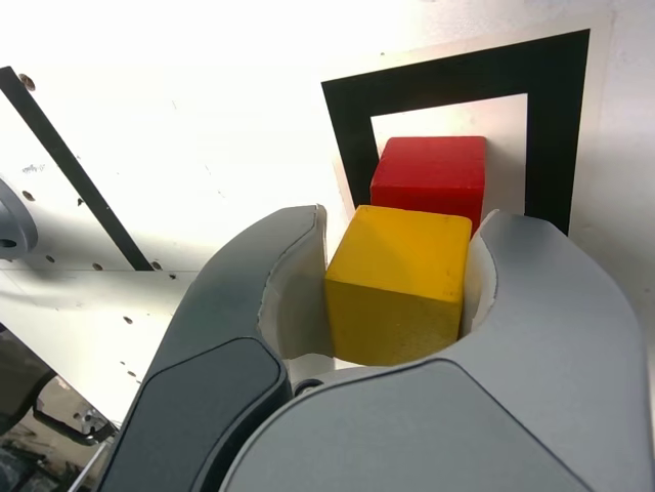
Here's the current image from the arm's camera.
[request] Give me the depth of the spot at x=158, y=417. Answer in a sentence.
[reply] The camera depth at the spot at x=158, y=417 is 64 mm.
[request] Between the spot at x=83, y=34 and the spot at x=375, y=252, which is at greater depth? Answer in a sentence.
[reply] Of the spot at x=83, y=34 and the spot at x=375, y=252, the one sitting further away is the spot at x=83, y=34.
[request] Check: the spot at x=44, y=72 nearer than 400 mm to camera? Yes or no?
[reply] Yes
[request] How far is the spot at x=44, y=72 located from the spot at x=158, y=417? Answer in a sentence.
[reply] The spot at x=44, y=72 and the spot at x=158, y=417 are 226 mm apart.
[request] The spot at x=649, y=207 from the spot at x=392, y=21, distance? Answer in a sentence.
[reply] Between the spot at x=649, y=207 and the spot at x=392, y=21, the distance is 128 mm.
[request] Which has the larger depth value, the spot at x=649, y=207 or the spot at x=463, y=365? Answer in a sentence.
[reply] Of the spot at x=649, y=207 and the spot at x=463, y=365, the camera is farther from the spot at x=649, y=207.
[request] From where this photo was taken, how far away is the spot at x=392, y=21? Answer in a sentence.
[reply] The distance between the lens and the spot at x=392, y=21 is 147 mm.
